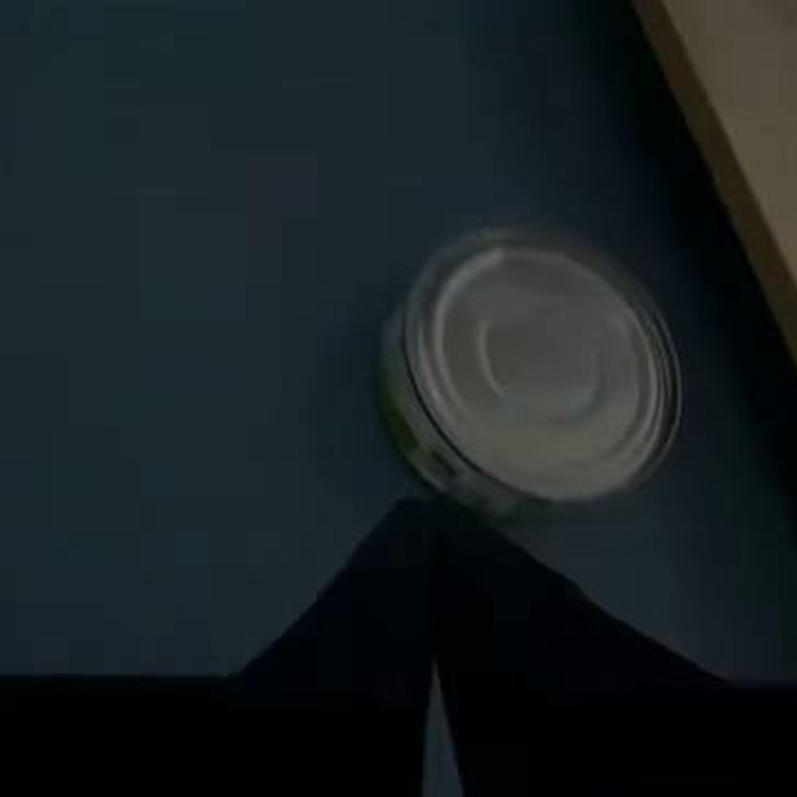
the silver-lidded tin at (532, 384) width across (mm): 89
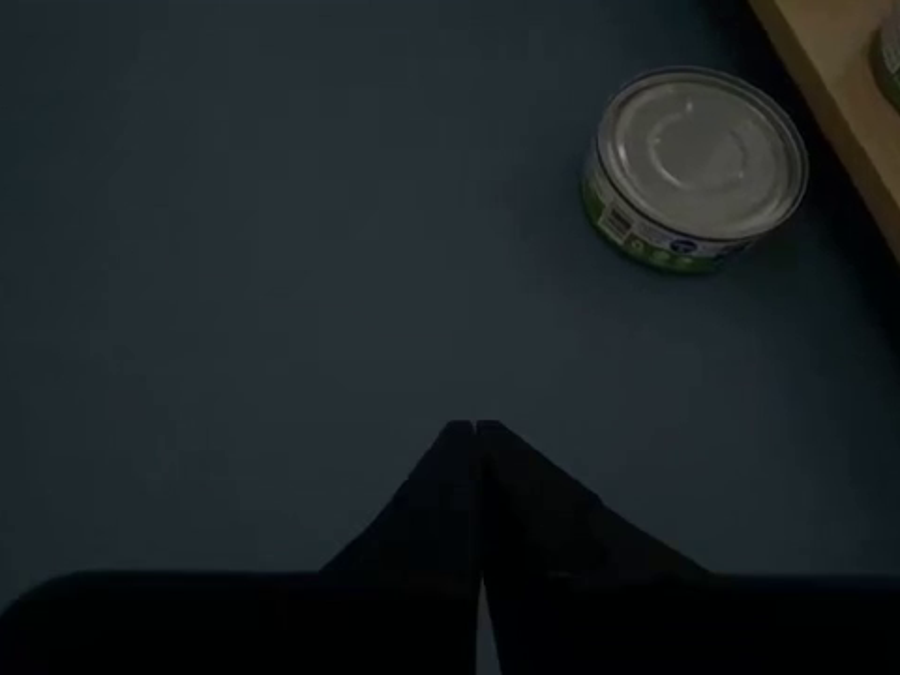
the silver-lidded can at (698, 160) width across (mm): 80
